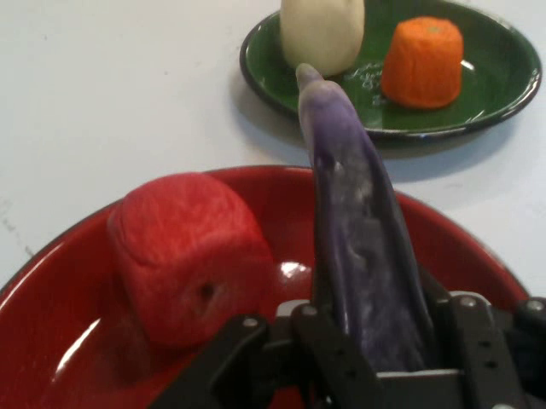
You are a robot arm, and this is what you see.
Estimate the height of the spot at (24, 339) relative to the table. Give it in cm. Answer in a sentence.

Its height is 2.1 cm.

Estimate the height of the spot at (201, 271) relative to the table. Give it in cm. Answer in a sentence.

Its height is 5.0 cm.

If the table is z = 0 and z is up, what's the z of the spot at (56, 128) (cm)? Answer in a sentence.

Its height is 0.0 cm.

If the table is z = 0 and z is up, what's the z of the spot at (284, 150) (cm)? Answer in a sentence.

Its height is 0.0 cm.

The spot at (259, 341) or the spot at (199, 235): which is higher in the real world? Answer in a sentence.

The spot at (259, 341) is higher.

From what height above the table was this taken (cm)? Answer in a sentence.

The camera is at 22.1 cm.

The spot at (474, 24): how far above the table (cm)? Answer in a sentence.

It's 2.5 cm up.

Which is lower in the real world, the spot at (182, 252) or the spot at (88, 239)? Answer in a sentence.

It's the spot at (88, 239).

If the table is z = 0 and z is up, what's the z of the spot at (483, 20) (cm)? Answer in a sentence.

It's 2.9 cm up.

